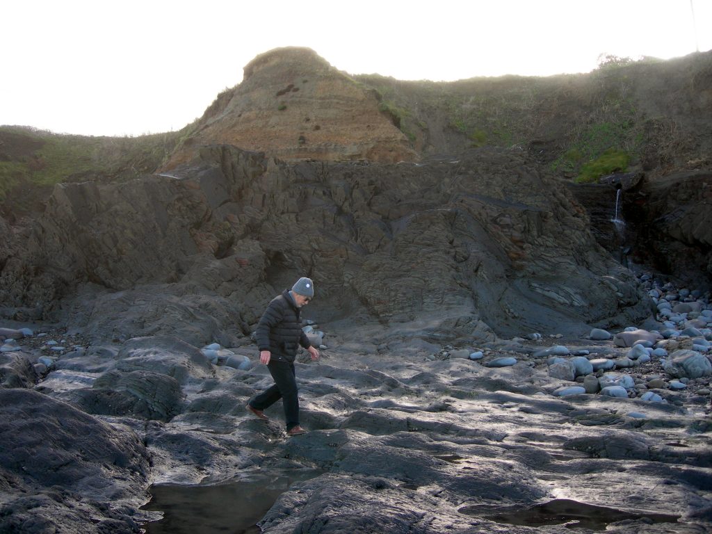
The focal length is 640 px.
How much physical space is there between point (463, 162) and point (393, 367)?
7.62 meters

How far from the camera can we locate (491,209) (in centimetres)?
1484

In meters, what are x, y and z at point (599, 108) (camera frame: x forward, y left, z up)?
(33.94, -12.89, 8.39)

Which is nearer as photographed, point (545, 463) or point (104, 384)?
point (545, 463)

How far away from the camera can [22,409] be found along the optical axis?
16.3ft

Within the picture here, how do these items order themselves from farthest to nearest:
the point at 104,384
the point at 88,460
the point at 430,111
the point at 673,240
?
the point at 430,111 → the point at 673,240 → the point at 104,384 → the point at 88,460

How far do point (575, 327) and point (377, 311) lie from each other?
157 inches

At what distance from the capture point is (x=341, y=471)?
5.20 meters

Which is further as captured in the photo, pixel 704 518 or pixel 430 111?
pixel 430 111

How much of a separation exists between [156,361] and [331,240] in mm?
7069

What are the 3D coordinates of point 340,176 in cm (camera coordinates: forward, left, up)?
(1633, 40, 232)

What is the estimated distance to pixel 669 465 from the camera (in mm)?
4988

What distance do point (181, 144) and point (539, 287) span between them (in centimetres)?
1629

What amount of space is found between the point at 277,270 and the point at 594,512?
1144cm

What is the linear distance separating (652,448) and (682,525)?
1.41 m

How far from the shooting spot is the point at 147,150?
29.2 metres

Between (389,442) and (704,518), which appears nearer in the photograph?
(704,518)

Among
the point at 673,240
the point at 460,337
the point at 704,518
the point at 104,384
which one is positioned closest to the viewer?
the point at 704,518

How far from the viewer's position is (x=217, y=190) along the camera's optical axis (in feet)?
52.1

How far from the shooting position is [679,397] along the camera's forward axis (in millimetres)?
7445

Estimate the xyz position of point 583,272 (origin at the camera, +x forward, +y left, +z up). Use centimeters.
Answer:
(1432, -508, -13)

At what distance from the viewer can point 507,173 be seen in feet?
51.3

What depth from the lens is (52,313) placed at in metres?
13.6
